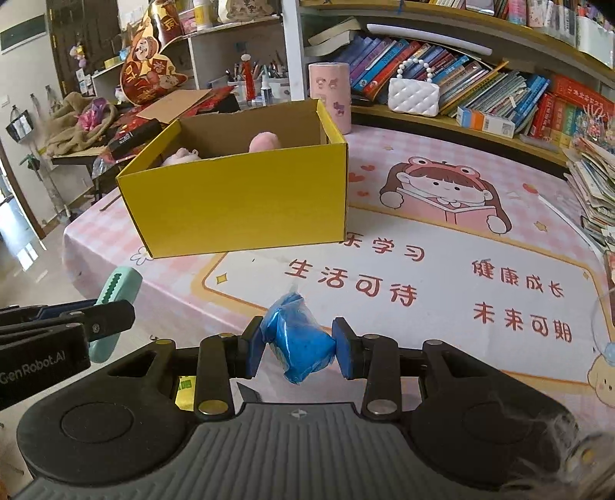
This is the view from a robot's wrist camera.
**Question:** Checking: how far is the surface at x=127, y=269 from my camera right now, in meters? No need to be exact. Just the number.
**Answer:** 0.17

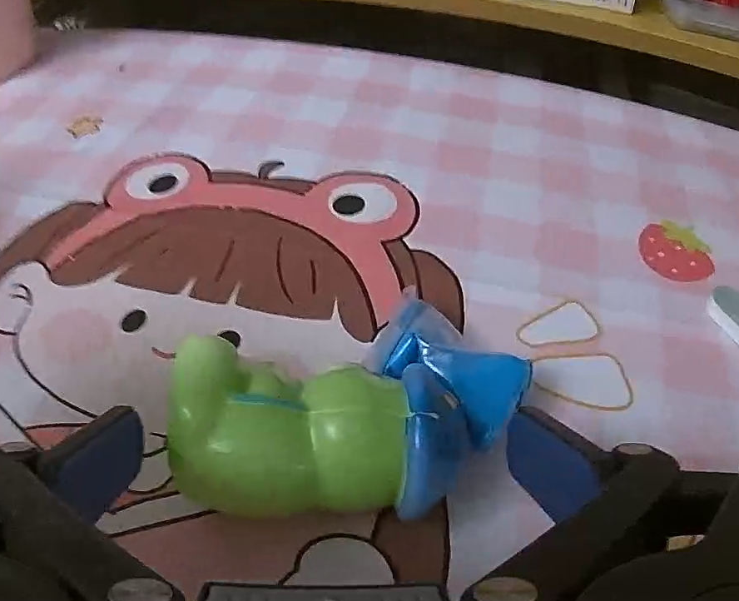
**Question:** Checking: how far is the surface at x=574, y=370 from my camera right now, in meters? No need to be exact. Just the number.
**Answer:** 0.21

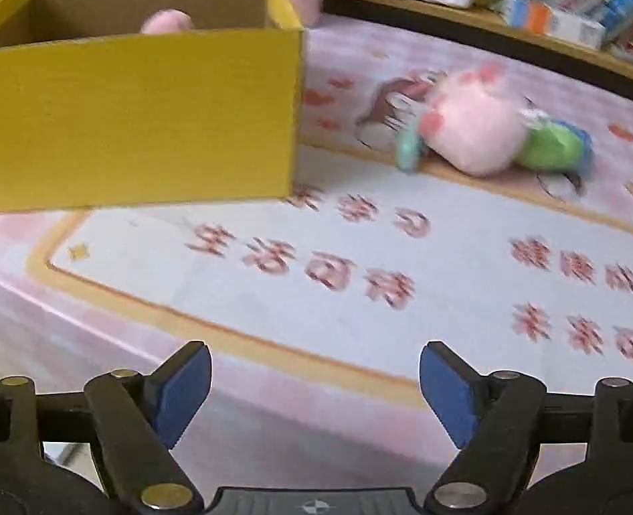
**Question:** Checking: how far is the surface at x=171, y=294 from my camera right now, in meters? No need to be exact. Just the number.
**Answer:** 0.27

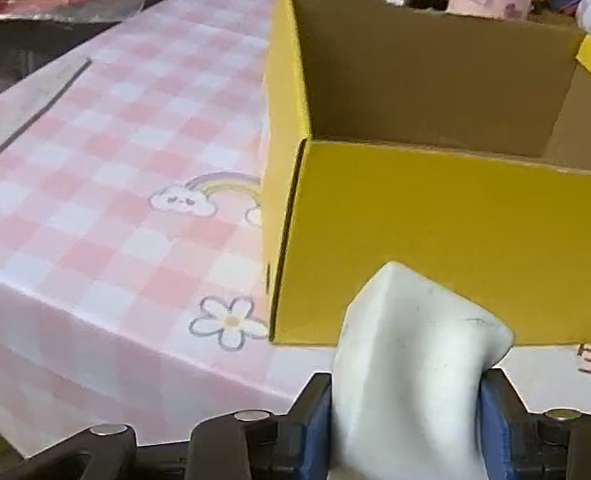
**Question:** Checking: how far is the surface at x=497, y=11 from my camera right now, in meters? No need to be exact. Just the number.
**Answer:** 0.62

